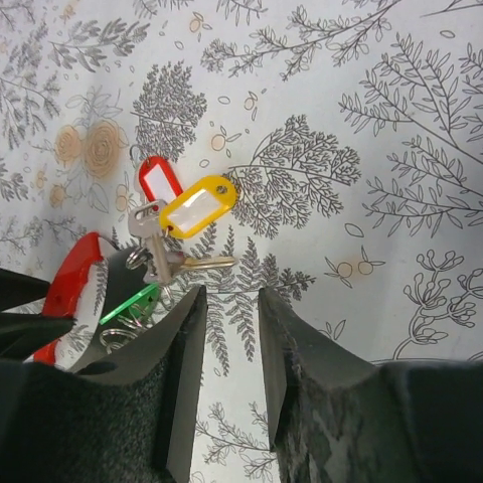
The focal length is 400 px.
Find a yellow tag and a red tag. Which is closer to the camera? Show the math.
Yellow tag: at (209, 198), depth ≈ 20.1 cm
Red tag: at (158, 181), depth ≈ 22.9 cm
Compare the depths: 20.1 < 22.9
Closer to the camera: yellow tag
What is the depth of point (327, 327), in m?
0.176
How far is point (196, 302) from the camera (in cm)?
12.4
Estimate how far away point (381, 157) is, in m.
0.164
